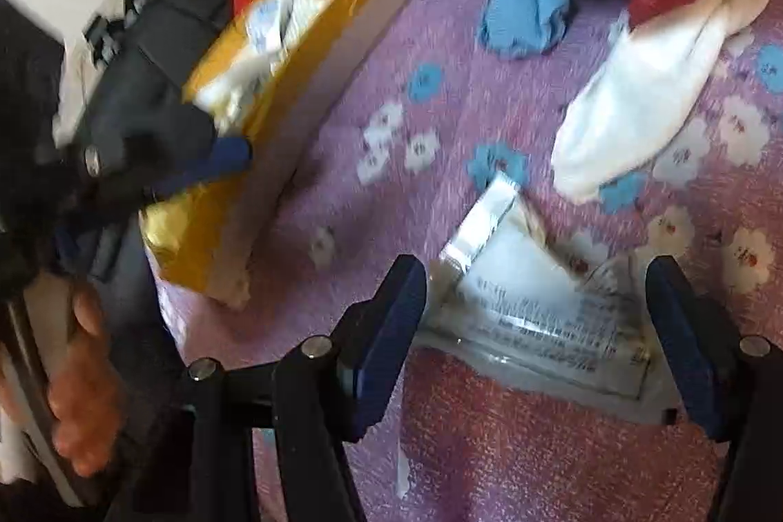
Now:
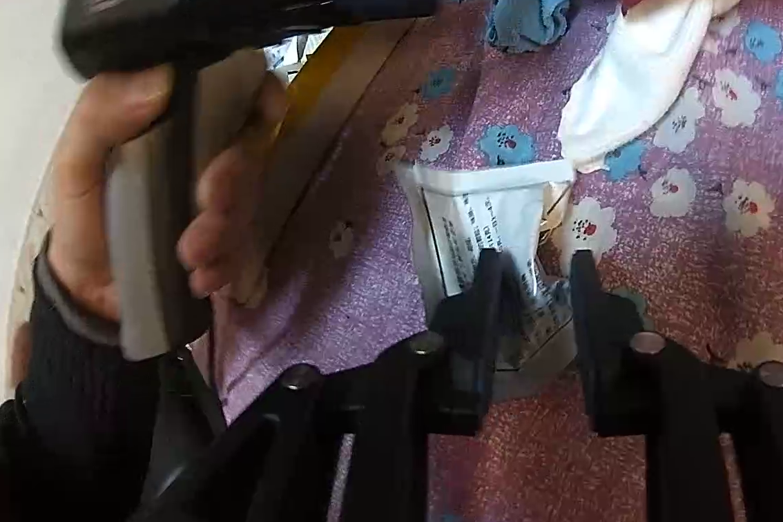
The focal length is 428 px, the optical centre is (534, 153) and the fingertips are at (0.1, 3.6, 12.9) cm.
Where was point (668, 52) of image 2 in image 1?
[675, 76]
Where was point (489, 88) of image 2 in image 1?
[479, 94]
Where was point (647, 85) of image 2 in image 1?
[650, 112]
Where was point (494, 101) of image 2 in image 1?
[484, 111]
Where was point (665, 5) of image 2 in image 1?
[675, 21]
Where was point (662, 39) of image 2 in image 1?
[670, 60]
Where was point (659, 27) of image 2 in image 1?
[668, 46]
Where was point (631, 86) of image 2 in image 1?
[633, 112]
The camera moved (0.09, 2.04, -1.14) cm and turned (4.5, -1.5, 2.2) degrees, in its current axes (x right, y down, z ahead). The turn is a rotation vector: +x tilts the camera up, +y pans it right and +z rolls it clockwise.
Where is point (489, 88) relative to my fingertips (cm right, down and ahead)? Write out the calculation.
In image 1: (479, 94)
Lens distortion: small
Without the rotation = (479, 94) rotated by (-4.5, 1.5, -2.2) degrees = (489, 130)
Disparity in y = 130 − 88 = 42 px
Pixels from centre = 130 − 153 = -23 px
Depth = (focal length × move down − pixels from centre × move ahead) / disparity = (428 × 2.04 − (-23) × (-1.14)) / 42 = (873.12 − 26.22) / 42 = 846.9 / 42 = 20.2 cm
Right of the camera = (x − centre x) × depth / focal length = (489 − 534) × 20.2 / 428 = -2.1 cm
Down from the camera = (y − centre y) × depth / focal length = (88 − 153) × 20.2 / 428 = -3.1 cm
From the fingertips = (right, down, depth) − fingertips = (-2.1, -3.1, 20.2) − (0.1, 3.6, 12.9) = (-2.2, -6.7, 7.3) cm
If I closed now, would that point be between the fingertips? no
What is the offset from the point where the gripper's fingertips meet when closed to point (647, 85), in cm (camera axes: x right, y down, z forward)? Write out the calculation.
In image 1: (650, 112)
Lens distortion: small
Without the rotation = (650, 112) rotated by (-4.5, 1.5, -2.2) degrees = (661, 141)
Disparity in y = 141 − 85 = 56 px
Pixels from centre = 141 − 153 = -12 px
Depth = (focal length × move down − pixels from centre × move ahead) / disparity = (428 × 2.04 − (-12) × (-1.14)) / 56 = (873.12 − 13.68) / 56 = 859.44 / 56 = 15.3 cm
Right of the camera ≈ 4.2 cm
Down from the camera ≈ -2.5 cm
From the fingertips = (right, down, depth) − fingertips = (4.2, -2.5, 15.3) − (0.1, 3.6, 12.9) = (4.1, -6.1, 2.4) cm
If I closed now, would that point be between the fingertips? no
